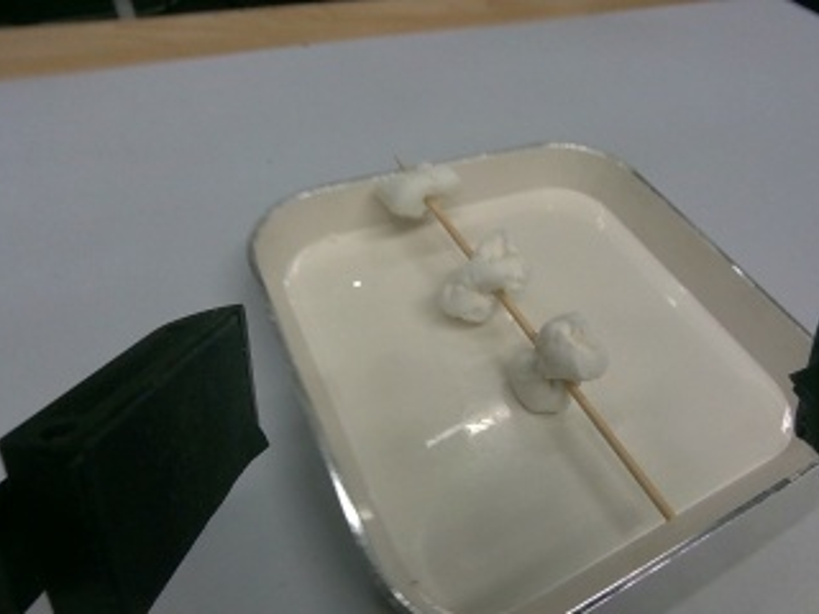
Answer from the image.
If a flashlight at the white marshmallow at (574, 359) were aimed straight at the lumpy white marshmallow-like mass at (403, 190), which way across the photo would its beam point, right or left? Left
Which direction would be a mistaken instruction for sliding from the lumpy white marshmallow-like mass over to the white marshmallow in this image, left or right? Left
